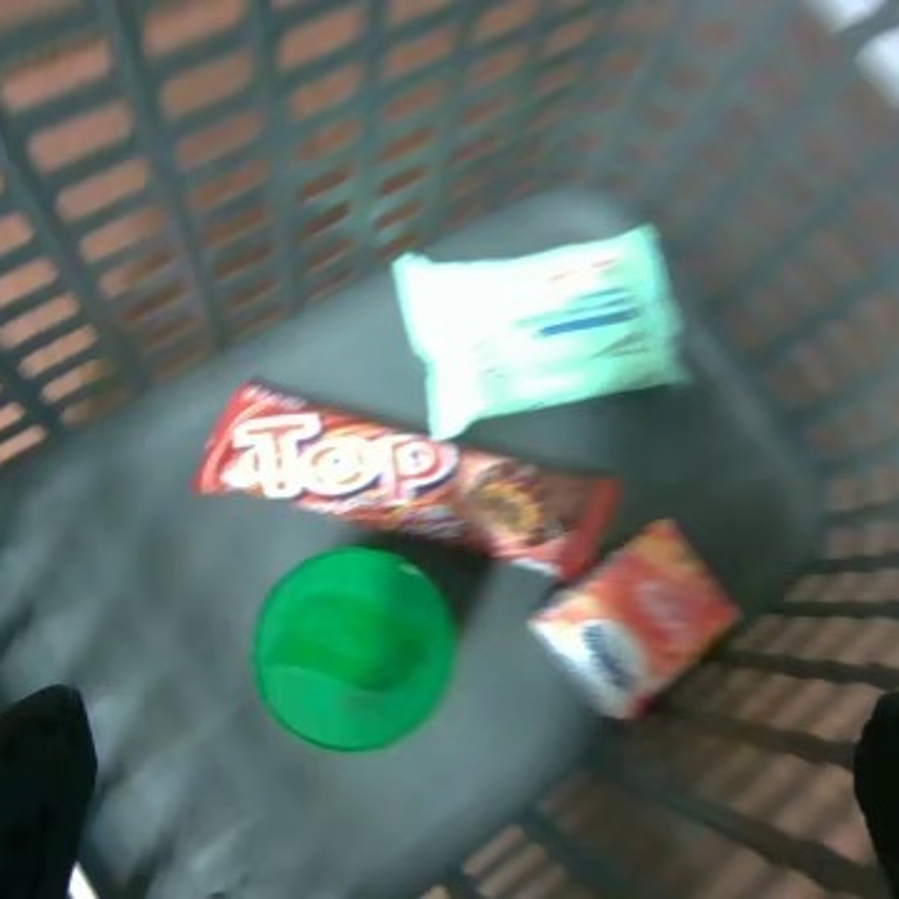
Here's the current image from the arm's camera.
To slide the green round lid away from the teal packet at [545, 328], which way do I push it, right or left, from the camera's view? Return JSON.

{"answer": "left"}

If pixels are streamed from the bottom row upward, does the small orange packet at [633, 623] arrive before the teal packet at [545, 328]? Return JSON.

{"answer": "yes"}

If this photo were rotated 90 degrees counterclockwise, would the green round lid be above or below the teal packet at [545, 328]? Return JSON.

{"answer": "below"}

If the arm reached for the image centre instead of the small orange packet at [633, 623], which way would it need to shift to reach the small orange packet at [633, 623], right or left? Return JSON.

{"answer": "right"}

